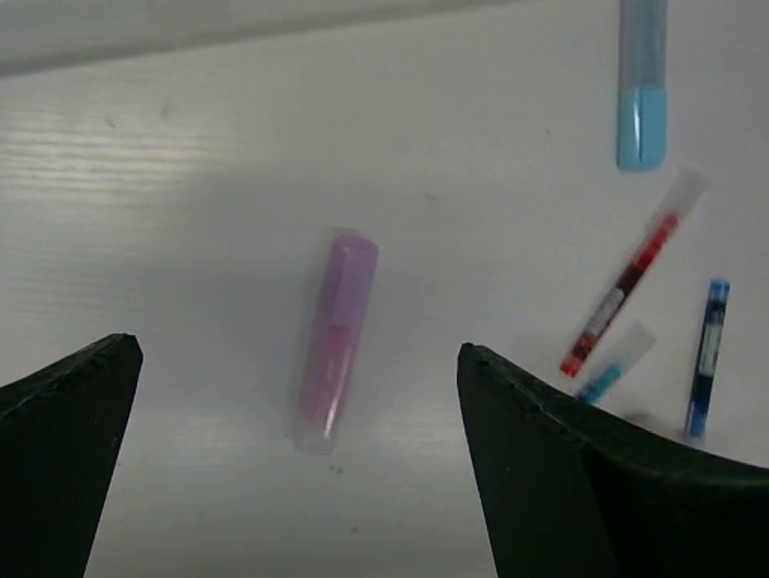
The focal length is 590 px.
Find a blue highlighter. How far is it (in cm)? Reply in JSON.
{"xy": [641, 133], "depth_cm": 32.5}
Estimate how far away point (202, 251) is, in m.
0.30
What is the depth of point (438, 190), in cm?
32.1
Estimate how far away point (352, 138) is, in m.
0.31
